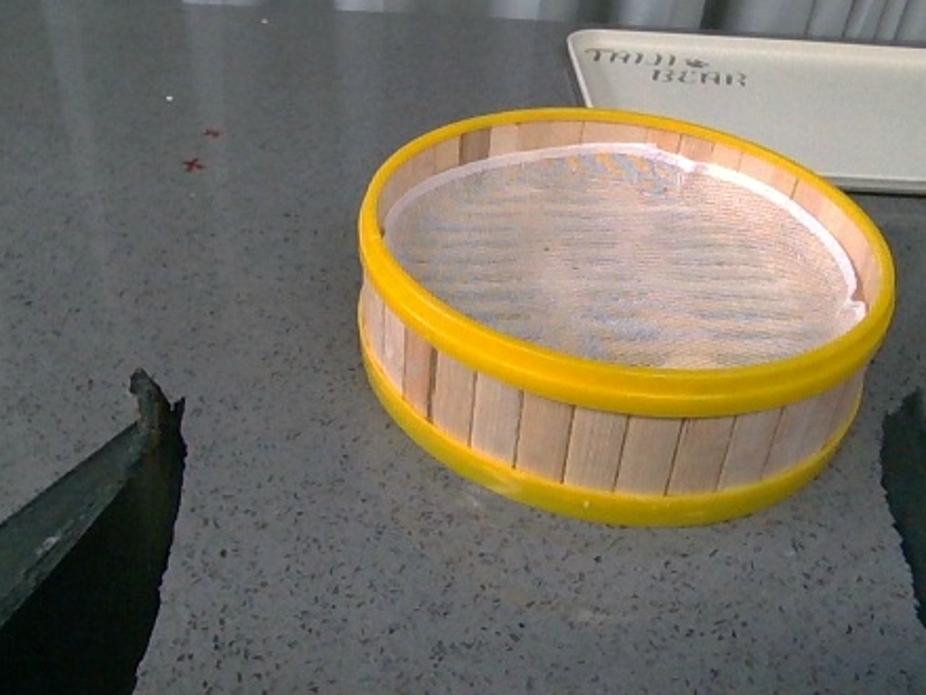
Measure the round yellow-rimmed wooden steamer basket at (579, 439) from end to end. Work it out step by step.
Actual span ≈ 20.1 cm
Endpoints: (358, 316), (891, 316)
Span in the image = 891 − 358 = 533 px
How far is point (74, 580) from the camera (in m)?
0.074
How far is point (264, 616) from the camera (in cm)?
26.0
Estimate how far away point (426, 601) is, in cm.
26.7
